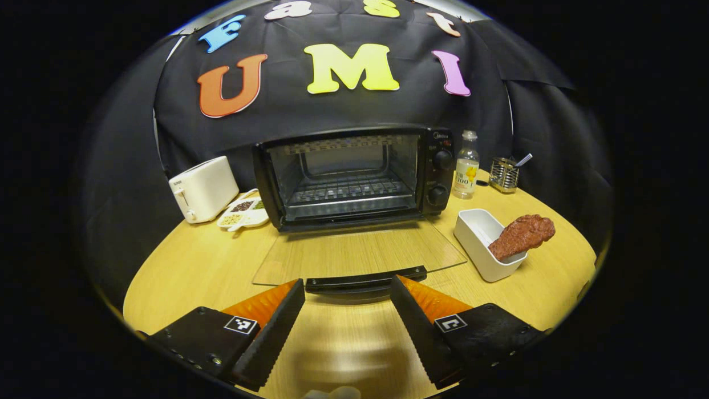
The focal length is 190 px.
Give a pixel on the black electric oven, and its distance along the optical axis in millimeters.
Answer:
[357, 175], 499 millimeters

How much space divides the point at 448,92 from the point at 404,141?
63.2cm

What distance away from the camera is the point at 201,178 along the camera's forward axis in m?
0.36

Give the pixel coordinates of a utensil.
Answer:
(505, 174)

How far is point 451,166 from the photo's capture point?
0.28 metres

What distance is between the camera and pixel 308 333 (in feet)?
0.51

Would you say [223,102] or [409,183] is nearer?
[409,183]

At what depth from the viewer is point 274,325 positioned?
69 mm

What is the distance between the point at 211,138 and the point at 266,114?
0.25 m

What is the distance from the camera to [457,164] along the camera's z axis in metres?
0.40

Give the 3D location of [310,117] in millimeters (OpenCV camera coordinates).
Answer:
(-155, -337, 581)

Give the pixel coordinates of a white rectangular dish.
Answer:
[479, 238]

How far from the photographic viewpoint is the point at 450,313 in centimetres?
7.5

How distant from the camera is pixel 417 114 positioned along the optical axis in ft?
2.08

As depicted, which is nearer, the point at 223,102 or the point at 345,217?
the point at 345,217

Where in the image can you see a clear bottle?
(466, 173)

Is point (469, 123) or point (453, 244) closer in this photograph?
point (453, 244)

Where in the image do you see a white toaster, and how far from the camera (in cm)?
(204, 189), 37.2 cm

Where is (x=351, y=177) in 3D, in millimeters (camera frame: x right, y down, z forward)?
(-8, -69, 494)

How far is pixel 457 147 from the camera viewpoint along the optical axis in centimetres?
71.8

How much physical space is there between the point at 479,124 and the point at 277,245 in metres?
1.00

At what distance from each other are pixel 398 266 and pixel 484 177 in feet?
1.83
